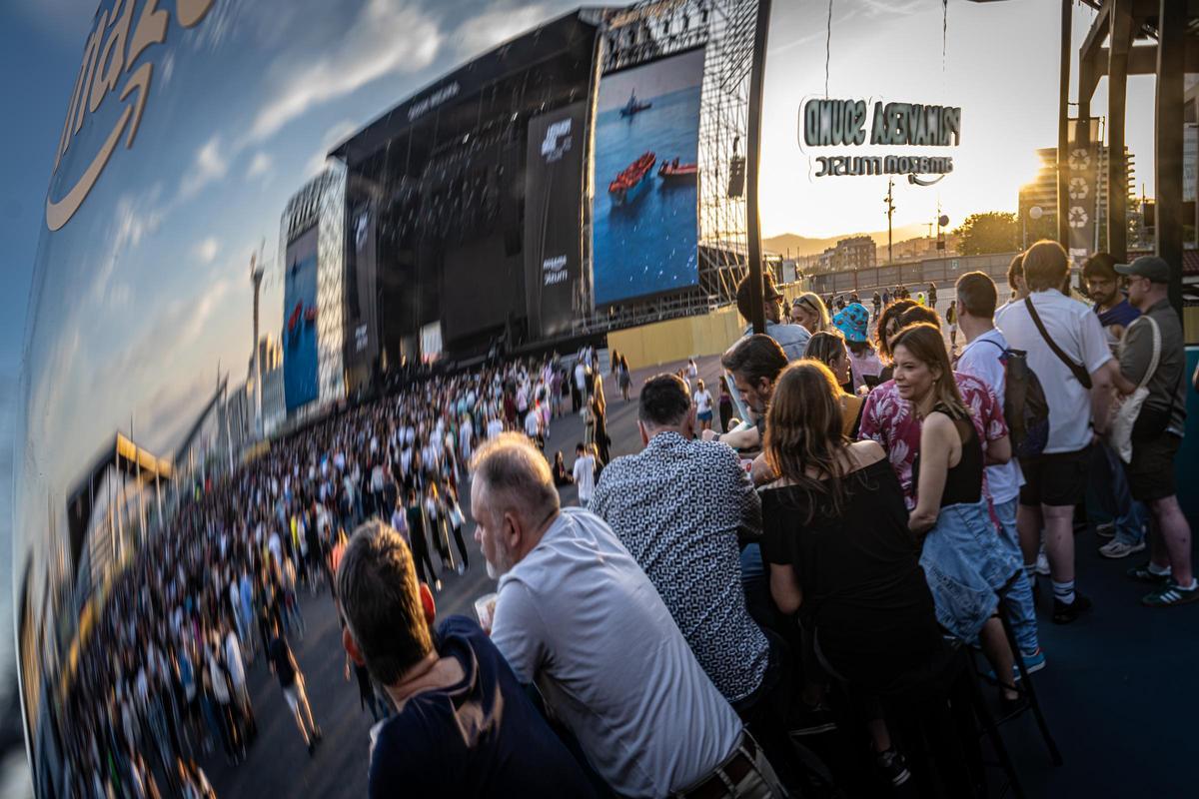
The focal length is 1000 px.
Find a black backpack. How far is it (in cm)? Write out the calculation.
Location: (1024, 403)
Edges: (1012, 349), (1033, 456)
Apparent size = sqrt((1033 - 1012)^2 + (456 - 349)^2) = 109 px
Physical size ≈ 42.6 cm
Depth = focal length * physical size / apparent size = 1000 * 42.6 / 109 = 390.8 cm
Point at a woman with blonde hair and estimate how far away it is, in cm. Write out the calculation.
Location: (844, 550)
Edges: (793, 364), (905, 776)
Apparent size = sqrt((905 - 793)^2 + (776 - 364)^2) = 427 px
Physical size ≈ 116.5 cm
Depth = focal length * physical size / apparent size = 1000 * 116.5 / 427 = 272.8 cm
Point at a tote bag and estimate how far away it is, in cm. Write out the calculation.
Location: (1133, 399)
Edges: (1120, 458), (1155, 322)
Apparent size = sqrt((1155 - 1120)^2 + (458 - 322)^2) = 140 px
Physical size ≈ 62.1 cm
Depth = focal length * physical size / apparent size = 1000 * 62.1 / 140 = 443.6 cm
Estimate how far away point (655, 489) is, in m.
2.595
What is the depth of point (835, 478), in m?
2.686
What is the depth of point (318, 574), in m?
1.605
